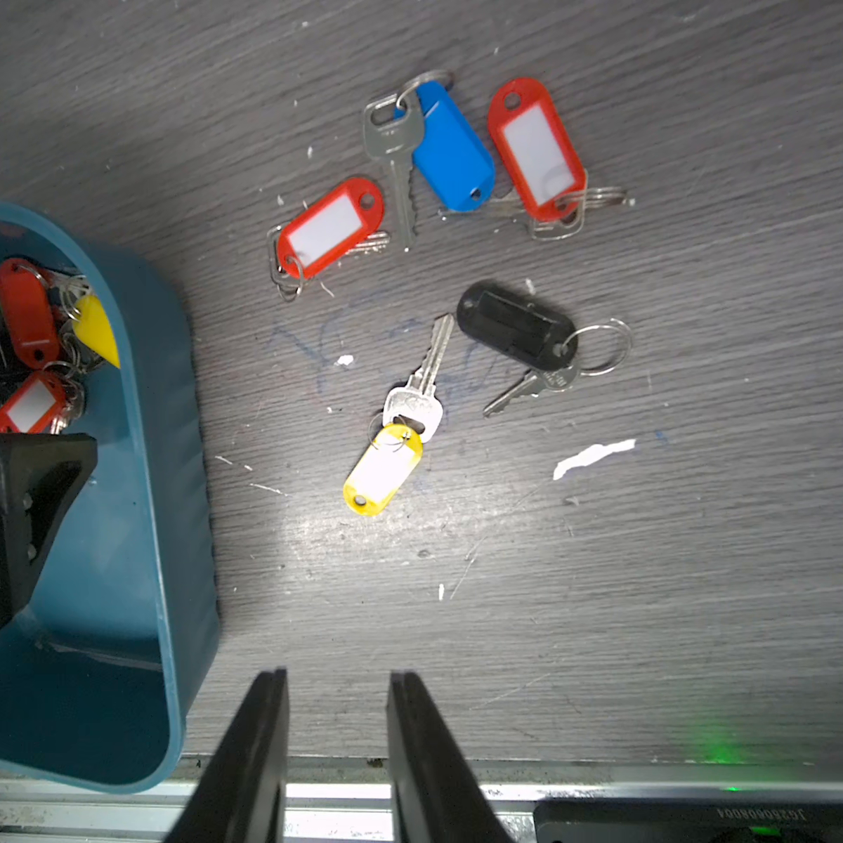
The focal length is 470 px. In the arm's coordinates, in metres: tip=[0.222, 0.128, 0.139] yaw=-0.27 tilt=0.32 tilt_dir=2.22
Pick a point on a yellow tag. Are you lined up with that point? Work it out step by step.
Yellow tag: pixel (387, 464)
Going straight down, the gripper lands at: (428, 464)
Offset right in the picture ≈ -0.018 m
Offset up in the picture ≈ 0.000 m
Picture right, in the arm's axes = (cos(yaw), sin(yaw)) = (cos(-0.27), sin(-0.27)) = (0.964, -0.267)
Picture up, in the arm's axes = (-sin(yaw), cos(yaw)) = (0.267, 0.964)
Move = offset right · picture right + offset up · picture up = -0.018 · (0.964, -0.267) + 0.000 · (0.267, 0.964) = (-0.017, 0.005) m
Target = tip + move = (0.222, 0.128) + (-0.017, 0.005) = (0.205, 0.133) m
Distance to move = √((-0.017)² + 0.005²) = 0.018 m
Lined up (within 0.02 m)? 0.018 < 0.02, so yes
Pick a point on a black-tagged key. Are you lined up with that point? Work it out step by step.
Black-tagged key: pixel (499, 317)
Going straight down, the gripper lands at: (428, 464)
Offset right in the picture ≈ 0.025 m
Offset up in the picture ≈ 0.062 m
Picture right, in the arm's axes = (cos(yaw), sin(yaw)) = (cos(-0.27), sin(-0.27)) = (0.964, -0.267)
Picture up, in the arm's axes = (-sin(yaw), cos(yaw)) = (0.267, 0.964)
Move = offset right · picture right + offset up · picture up = 0.025 · (0.964, -0.267) + 0.062 · (0.267, 0.964) = (0.041, 0.053) m
Target = tip + move = (0.222, 0.128) + (0.041, 0.053) = (0.263, 0.181) m
Distance to move = √(0.041² + 0.053²) = 0.067 m
Lined up (within 0.02 m)? 0.067 ≥ 0.02, so no
